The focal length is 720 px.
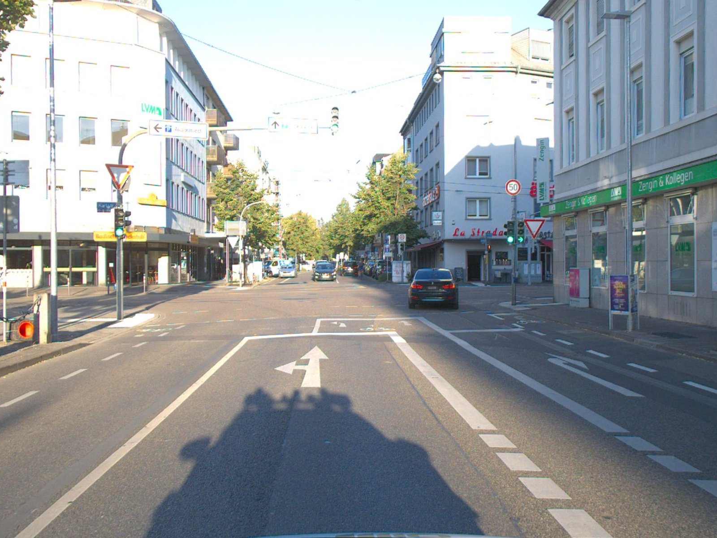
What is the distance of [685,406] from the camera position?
838 centimetres

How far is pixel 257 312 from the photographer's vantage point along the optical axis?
2264 cm

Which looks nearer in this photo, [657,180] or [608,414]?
[608,414]

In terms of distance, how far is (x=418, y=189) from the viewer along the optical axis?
74841 millimetres

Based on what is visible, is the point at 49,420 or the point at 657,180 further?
the point at 657,180

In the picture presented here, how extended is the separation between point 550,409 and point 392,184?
173ft

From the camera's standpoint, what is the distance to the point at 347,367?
10.8 metres

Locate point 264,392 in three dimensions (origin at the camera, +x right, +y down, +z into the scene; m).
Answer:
(-1.14, 1.42, 8.78)

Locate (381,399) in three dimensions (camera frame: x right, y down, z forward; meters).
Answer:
(0.26, 1.42, 8.30)

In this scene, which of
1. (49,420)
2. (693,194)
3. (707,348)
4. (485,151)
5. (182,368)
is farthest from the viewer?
(485,151)

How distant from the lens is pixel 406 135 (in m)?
77.7

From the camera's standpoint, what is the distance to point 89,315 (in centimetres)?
2200

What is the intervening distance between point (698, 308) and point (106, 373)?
14126 mm

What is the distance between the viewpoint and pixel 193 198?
56.8 metres

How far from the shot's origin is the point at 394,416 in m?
7.36

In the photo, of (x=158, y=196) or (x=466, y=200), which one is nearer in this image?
(x=158, y=196)

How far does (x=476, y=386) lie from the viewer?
9.47 m

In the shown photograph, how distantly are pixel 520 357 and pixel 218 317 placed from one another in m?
11.0

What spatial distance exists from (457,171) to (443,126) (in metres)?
3.56

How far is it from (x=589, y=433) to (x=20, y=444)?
529 cm

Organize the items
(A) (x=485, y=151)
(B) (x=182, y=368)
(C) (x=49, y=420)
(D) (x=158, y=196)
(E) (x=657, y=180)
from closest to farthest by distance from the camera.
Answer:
(C) (x=49, y=420) → (B) (x=182, y=368) → (E) (x=657, y=180) → (D) (x=158, y=196) → (A) (x=485, y=151)

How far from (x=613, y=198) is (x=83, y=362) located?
16.5m

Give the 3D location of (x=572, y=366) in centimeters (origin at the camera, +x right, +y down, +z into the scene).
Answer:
(342, 149, 1161)
